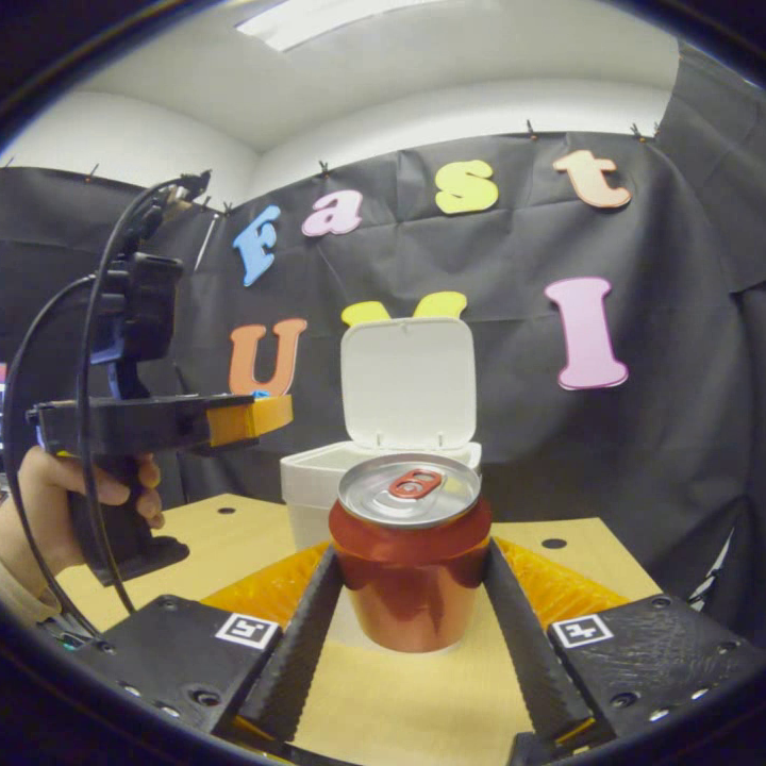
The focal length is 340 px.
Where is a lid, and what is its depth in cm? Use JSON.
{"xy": [406, 365], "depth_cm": 48.0}
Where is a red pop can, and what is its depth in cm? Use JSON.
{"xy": [411, 509], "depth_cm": 10.6}
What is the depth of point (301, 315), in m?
0.982
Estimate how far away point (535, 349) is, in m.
0.762
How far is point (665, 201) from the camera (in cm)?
59.5
